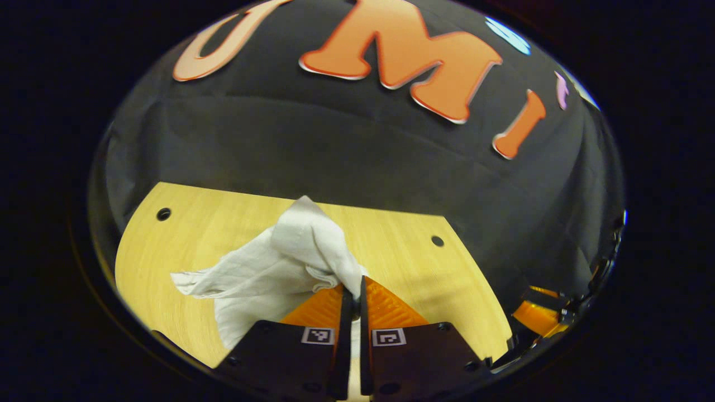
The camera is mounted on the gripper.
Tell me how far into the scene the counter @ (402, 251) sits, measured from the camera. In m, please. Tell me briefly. The counter @ (402, 251) lies at roughly 0.464 m from the camera.
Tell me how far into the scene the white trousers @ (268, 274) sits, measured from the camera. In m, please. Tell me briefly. The white trousers @ (268, 274) lies at roughly 0.156 m from the camera.
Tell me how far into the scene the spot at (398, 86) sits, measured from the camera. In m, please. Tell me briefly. The spot at (398, 86) lies at roughly 0.249 m from the camera.
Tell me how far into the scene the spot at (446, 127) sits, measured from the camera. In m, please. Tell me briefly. The spot at (446, 127) lies at roughly 0.298 m from the camera.
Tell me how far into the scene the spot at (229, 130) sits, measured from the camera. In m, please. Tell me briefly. The spot at (229, 130) lies at roughly 0.287 m from the camera.
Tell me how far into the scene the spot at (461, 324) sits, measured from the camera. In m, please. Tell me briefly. The spot at (461, 324) lies at roughly 0.280 m from the camera.
